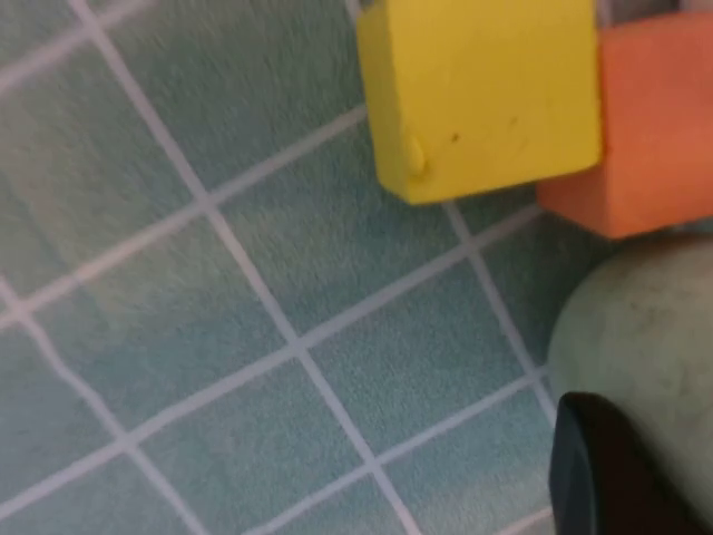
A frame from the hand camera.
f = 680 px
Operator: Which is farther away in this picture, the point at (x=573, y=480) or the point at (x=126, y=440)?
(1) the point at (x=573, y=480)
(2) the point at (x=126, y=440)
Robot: 2
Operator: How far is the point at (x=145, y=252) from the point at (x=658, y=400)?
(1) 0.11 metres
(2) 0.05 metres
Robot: 1
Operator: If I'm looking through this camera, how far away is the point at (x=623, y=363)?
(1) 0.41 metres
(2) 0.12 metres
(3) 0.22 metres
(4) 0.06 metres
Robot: 2
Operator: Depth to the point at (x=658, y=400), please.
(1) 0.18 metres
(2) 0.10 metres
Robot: 2
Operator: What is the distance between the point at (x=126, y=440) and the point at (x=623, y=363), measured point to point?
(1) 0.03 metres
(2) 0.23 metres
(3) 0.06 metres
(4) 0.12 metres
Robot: 4
